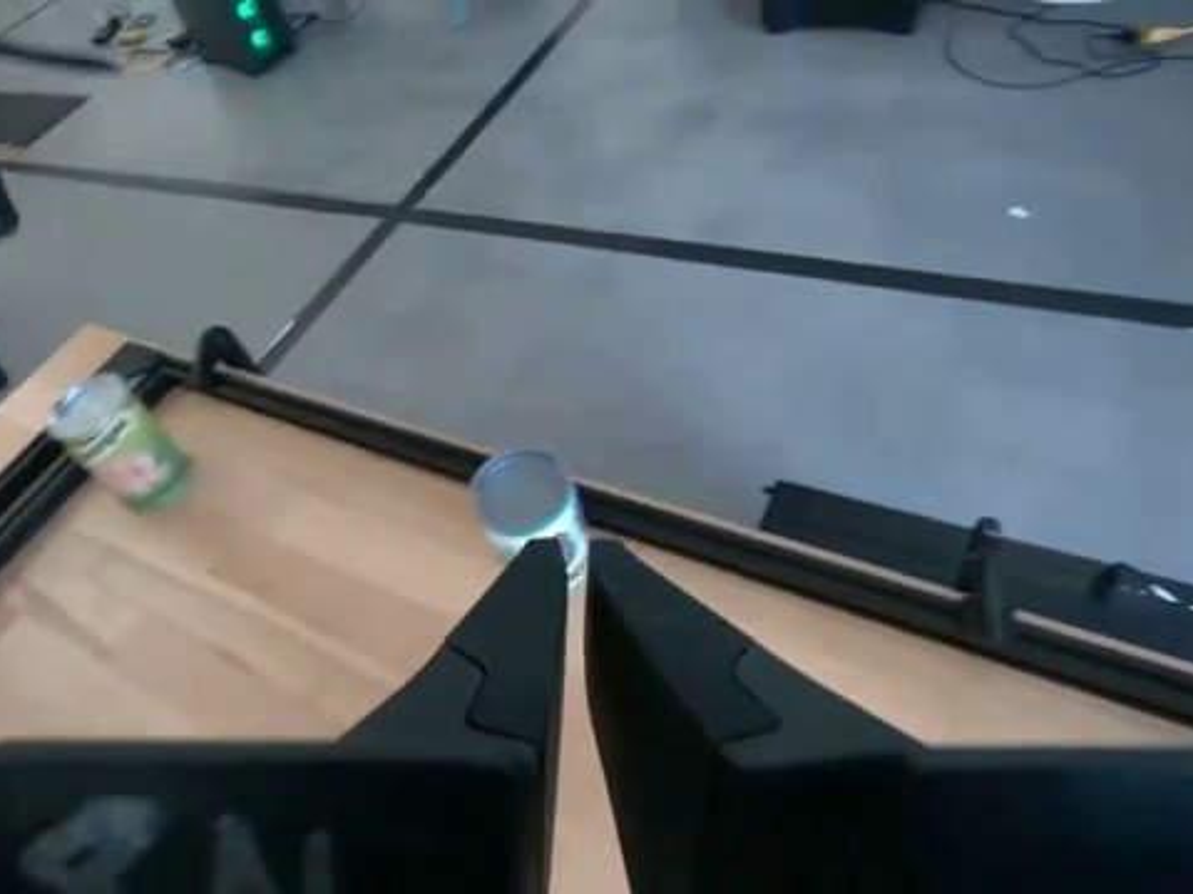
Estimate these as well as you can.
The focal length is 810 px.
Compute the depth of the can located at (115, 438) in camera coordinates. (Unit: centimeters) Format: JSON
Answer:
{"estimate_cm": 63.2}
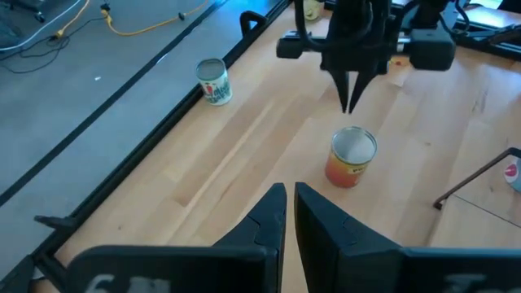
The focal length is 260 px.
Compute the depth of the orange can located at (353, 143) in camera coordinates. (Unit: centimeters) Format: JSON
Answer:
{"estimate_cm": 41.0}
